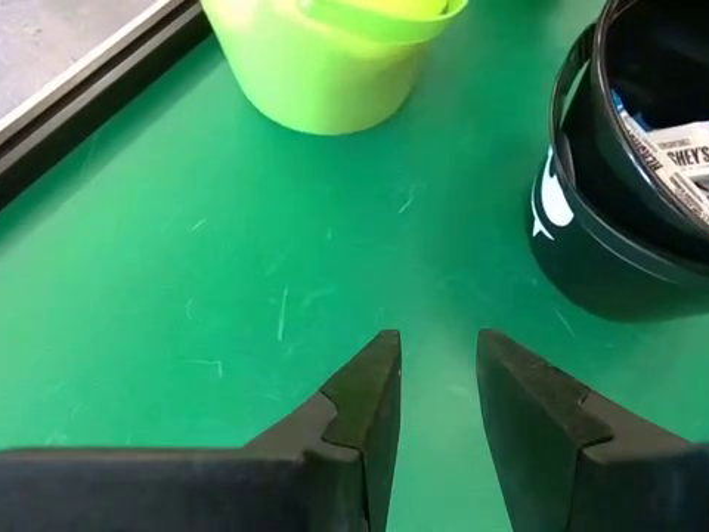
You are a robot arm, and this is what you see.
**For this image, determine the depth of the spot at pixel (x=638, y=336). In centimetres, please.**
24.3cm.

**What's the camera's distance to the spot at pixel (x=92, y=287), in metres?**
0.249m.

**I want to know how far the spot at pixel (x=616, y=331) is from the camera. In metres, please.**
0.244m.

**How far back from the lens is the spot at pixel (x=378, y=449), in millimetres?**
68mm.

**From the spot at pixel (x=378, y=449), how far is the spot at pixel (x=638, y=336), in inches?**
9.1in.

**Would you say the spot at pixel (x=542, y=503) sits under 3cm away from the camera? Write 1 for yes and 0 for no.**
0

